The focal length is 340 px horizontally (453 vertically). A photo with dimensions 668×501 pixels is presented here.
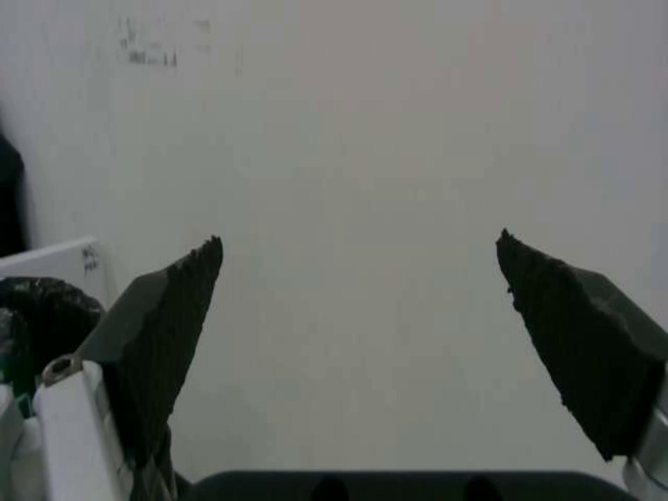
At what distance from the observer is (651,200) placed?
0.28 metres

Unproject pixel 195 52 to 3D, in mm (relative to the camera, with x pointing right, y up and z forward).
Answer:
(-193, 210, 473)

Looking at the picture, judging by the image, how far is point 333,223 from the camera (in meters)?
0.42

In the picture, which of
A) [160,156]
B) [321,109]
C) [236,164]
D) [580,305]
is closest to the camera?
[580,305]

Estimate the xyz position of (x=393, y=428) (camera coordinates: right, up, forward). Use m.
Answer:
(0.078, -0.172, 0.438)

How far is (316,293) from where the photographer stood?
45.2 centimetres

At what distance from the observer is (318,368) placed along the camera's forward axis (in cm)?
47.5

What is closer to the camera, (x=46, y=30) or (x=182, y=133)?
(x=182, y=133)

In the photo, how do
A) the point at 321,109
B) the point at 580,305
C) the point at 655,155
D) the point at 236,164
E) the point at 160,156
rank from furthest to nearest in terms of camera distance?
the point at 160,156 > the point at 236,164 > the point at 321,109 > the point at 655,155 > the point at 580,305

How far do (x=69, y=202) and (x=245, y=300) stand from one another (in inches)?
18.27

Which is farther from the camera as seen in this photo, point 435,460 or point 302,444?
point 302,444

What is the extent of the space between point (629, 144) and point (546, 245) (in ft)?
0.28

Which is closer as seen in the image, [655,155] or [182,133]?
[655,155]

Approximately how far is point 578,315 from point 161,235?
605mm

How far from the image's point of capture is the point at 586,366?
0.09 metres

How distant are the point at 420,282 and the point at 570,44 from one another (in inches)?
8.36

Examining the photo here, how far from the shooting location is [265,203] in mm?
464

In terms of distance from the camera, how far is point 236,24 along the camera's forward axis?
434mm

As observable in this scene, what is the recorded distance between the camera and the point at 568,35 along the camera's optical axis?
0.929 feet

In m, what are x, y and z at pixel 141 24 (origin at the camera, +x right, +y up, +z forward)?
(-0.291, 0.260, 0.512)

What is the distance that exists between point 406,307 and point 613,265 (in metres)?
0.20

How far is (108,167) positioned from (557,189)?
2.247ft

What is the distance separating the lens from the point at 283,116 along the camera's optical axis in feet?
1.40
